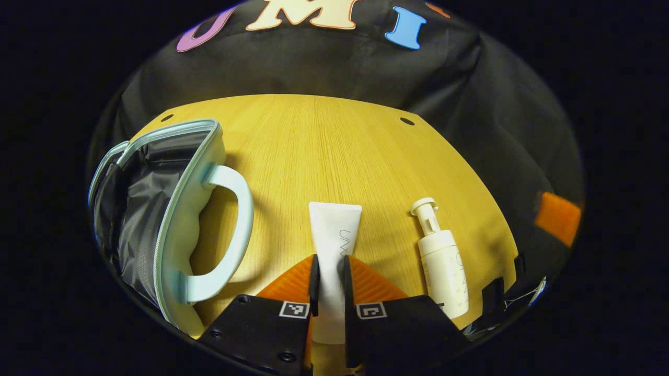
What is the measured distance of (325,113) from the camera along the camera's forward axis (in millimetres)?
400

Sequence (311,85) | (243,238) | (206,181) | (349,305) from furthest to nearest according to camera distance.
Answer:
(311,85) → (206,181) → (243,238) → (349,305)

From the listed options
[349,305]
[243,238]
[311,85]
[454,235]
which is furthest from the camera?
[311,85]

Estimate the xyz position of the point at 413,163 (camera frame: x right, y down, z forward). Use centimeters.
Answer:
(16.0, -6.3, 30.5)

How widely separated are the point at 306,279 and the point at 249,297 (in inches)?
1.75

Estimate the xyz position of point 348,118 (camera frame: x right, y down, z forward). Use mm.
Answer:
(40, -219, 400)

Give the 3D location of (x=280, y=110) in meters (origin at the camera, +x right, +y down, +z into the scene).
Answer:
(-0.141, -0.245, 0.381)

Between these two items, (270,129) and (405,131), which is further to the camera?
(405,131)

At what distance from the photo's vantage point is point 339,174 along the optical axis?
0.809 feet

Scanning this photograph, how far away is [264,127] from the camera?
30.8 centimetres

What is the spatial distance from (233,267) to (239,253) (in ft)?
0.04

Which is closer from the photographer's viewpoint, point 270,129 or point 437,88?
point 270,129

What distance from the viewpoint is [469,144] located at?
546 millimetres

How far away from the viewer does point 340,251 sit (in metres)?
0.15

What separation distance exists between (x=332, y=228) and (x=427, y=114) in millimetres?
713

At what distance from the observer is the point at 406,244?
18.4cm

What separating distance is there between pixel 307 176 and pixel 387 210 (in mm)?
123

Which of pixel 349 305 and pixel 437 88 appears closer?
pixel 349 305

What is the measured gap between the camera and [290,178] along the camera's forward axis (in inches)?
8.82

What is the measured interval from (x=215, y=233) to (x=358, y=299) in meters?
0.16

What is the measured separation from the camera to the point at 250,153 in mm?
247

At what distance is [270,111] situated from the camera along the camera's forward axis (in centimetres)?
37.0

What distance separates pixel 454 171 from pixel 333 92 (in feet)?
1.64
